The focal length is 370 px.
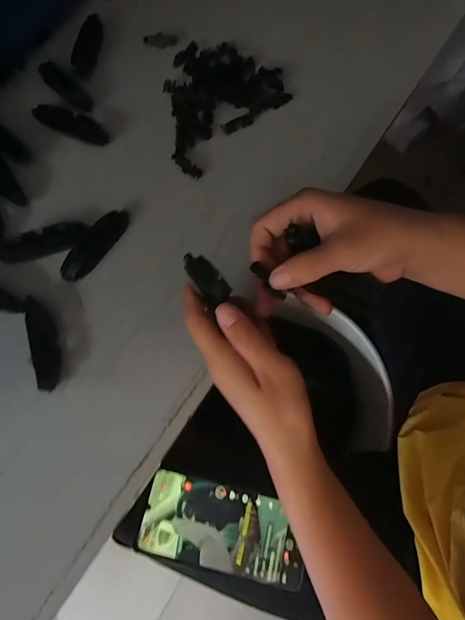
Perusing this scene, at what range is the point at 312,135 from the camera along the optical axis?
15.22 inches

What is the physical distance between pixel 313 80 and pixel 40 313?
376 mm

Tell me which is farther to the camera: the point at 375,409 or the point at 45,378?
the point at 375,409

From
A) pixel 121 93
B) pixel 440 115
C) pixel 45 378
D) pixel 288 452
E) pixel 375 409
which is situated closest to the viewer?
pixel 288 452

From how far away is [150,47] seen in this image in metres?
0.416

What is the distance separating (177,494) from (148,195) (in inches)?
11.60

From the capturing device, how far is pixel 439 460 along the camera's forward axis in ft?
1.217

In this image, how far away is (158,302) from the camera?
33.0 centimetres

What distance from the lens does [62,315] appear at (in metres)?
0.316

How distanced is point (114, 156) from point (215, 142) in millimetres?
101

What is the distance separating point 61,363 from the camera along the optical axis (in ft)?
0.995

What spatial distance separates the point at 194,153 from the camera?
371 mm

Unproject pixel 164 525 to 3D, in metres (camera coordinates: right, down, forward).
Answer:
(-0.067, 0.210, 0.364)

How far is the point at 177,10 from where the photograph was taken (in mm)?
449

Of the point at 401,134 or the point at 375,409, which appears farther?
the point at 401,134

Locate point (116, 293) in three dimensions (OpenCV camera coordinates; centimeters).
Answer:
(-10.1, -1.4, 32.7)

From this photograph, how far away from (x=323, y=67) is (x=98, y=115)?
25.8 centimetres

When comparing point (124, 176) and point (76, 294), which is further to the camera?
point (124, 176)

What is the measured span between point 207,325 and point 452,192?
1066 mm

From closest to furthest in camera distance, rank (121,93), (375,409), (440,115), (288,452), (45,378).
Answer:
(288,452)
(45,378)
(121,93)
(375,409)
(440,115)

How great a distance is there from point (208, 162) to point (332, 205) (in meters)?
0.169

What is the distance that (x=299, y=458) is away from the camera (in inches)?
9.15

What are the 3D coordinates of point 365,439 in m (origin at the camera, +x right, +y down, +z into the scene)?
(0.168, 0.164, 0.471)
